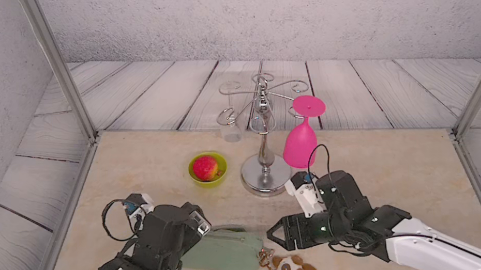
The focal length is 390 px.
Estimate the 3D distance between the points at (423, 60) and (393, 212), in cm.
62.8
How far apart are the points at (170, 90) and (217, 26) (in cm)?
25.4
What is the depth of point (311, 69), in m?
1.093
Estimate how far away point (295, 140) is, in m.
0.938
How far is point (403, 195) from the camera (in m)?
1.088
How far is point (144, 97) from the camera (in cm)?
117.8
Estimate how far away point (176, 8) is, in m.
0.969
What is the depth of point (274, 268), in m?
0.916
